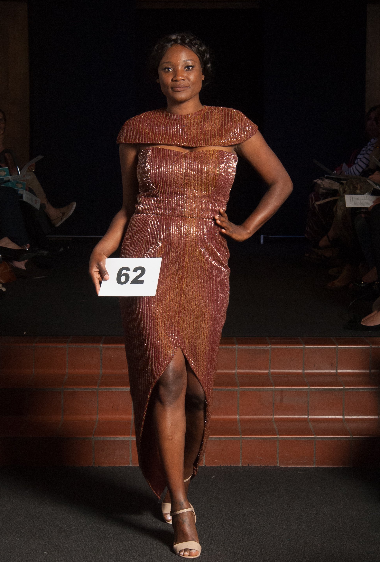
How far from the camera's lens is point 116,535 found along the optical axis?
1926 millimetres

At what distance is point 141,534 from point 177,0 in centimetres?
716

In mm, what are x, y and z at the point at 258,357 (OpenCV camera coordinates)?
(330, 365, 2773)

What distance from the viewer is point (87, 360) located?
2763 millimetres

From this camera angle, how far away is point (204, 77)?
6.43 ft

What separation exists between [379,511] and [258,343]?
97 cm

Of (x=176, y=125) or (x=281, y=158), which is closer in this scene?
(x=176, y=125)

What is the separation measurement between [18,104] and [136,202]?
639cm

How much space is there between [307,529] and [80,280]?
3.14 meters

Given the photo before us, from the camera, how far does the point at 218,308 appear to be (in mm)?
1915

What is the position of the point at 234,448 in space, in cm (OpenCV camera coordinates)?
(19, 72, 249)

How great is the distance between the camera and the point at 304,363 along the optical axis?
2.76m

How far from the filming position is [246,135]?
187 centimetres

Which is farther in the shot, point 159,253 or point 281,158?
point 281,158

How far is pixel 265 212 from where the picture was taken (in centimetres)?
192

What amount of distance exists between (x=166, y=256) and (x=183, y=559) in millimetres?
942

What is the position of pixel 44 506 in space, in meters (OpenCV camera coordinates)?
(-0.53, 0.83, 2.11)

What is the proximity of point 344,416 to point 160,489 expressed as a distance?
3.36 ft

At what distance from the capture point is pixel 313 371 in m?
2.76

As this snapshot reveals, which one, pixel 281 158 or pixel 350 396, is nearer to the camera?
pixel 350 396

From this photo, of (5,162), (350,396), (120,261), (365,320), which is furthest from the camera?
(5,162)

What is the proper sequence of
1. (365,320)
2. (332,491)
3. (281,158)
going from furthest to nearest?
1. (281,158)
2. (365,320)
3. (332,491)

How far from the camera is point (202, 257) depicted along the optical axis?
6.06 feet
